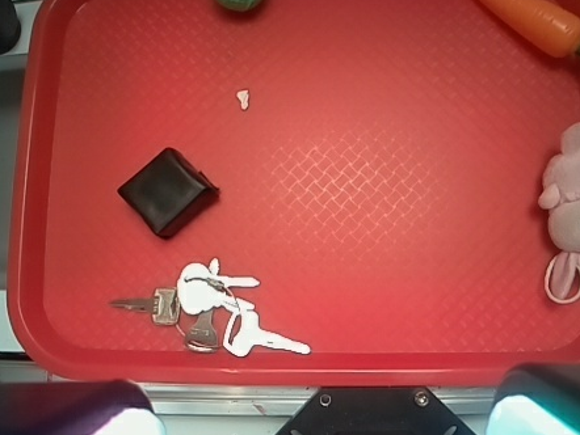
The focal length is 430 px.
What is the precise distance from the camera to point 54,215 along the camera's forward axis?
0.34 m

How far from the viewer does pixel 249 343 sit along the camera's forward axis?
1.017ft

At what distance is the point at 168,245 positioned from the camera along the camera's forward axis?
32.7 centimetres

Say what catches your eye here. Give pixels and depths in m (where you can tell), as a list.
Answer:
- tiny white scrap (243, 97): 0.342 m
- ring (205, 317)
- square black leather wallet (168, 190): 0.318 m

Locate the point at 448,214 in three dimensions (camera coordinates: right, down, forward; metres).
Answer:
(0.119, -0.003, 0.321)

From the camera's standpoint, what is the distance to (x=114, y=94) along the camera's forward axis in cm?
34.8

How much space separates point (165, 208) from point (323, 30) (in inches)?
7.29

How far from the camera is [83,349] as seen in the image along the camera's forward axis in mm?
319

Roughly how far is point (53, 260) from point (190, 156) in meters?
0.13

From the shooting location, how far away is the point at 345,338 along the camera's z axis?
310mm

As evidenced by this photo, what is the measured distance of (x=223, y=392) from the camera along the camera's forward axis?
0.32 m

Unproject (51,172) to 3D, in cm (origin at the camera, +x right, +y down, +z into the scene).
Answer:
(-18.6, -3.6, 34.2)

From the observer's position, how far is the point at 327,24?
0.35 metres

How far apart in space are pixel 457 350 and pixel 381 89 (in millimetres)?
206
